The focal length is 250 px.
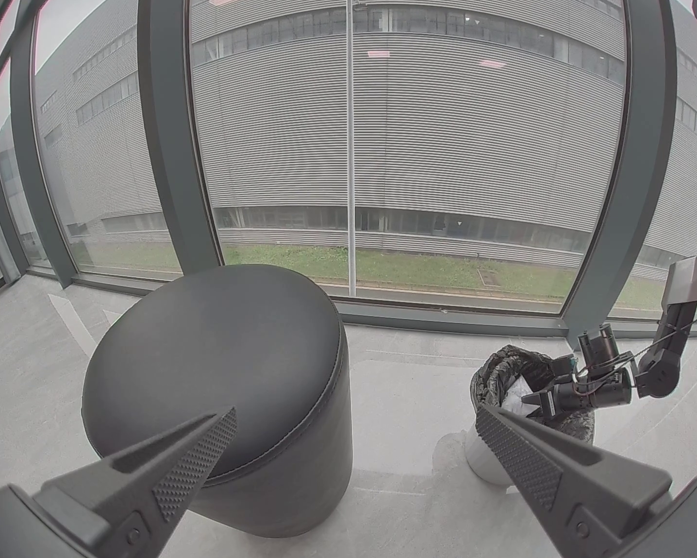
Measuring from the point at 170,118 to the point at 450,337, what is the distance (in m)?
1.17

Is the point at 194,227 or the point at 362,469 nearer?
the point at 362,469

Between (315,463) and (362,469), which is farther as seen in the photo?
(362,469)

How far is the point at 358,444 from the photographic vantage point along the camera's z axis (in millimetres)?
527

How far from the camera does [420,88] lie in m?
0.56

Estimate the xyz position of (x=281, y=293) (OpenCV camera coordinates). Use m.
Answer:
(-0.084, 0.018, 0.311)

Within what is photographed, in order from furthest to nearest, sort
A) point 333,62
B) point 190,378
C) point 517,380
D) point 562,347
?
point 562,347 > point 333,62 > point 517,380 > point 190,378

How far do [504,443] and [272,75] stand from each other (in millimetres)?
878

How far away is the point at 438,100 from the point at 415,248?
0.45 m

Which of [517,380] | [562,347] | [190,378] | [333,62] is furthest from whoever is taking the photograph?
[562,347]

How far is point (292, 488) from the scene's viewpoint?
206mm

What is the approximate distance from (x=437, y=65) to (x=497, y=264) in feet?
2.09

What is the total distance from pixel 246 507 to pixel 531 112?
0.98 m

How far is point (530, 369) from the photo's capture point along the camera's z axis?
425 millimetres

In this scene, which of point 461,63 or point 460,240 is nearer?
point 461,63

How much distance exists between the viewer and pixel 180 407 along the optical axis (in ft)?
0.59

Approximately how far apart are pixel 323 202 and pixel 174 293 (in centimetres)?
54.7

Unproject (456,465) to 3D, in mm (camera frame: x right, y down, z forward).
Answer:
(249, 434, 468)

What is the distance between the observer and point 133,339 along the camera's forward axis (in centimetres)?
23.9

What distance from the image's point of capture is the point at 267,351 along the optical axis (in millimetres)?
236

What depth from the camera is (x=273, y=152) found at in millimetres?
714

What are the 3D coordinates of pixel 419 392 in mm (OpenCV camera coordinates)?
(201, 321, 660)

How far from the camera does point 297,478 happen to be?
204 millimetres
